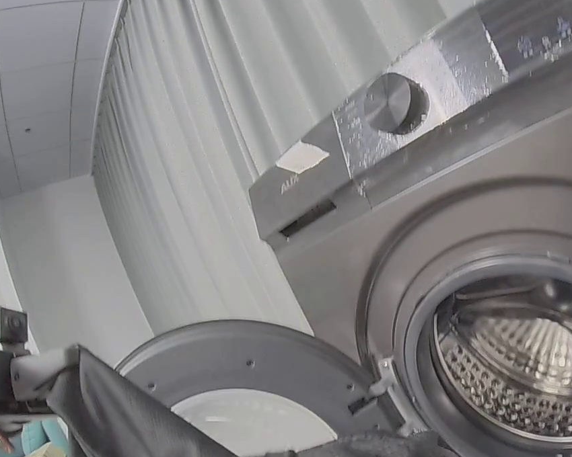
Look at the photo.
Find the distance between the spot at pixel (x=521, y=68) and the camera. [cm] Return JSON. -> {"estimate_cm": 21.6}
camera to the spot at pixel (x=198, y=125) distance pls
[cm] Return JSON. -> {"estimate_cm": 173.5}
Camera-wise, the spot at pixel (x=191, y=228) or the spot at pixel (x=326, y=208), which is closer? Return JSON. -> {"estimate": "spot at pixel (x=326, y=208)"}
